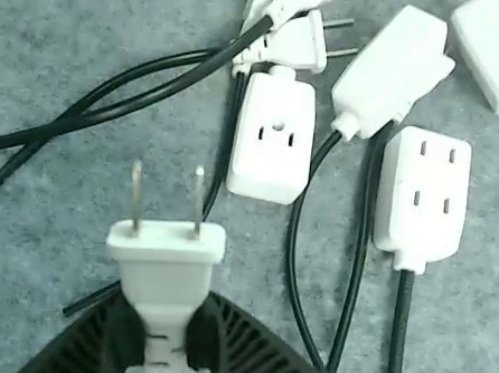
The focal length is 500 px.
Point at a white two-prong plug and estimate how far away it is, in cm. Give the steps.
Pixel: (167, 258)
Edges: (118, 261), (208, 287)
Apparent span = √((208 - 118)² + (287 - 261)²) = 94 px
Real span ≈ 2.1 cm
Depth = focal length · real span / apparent span = 500 · 2.1 / 94 = 11.2 cm
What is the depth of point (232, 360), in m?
0.100
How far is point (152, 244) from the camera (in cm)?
10.9
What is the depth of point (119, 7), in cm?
23.0
